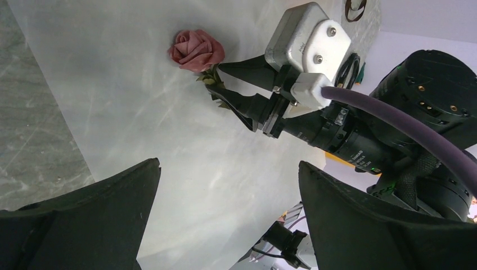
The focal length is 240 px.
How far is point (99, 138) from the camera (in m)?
0.225
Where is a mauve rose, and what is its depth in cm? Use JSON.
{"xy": [196, 52], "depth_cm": 23.3}
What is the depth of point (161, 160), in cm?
29.4
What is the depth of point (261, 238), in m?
0.695
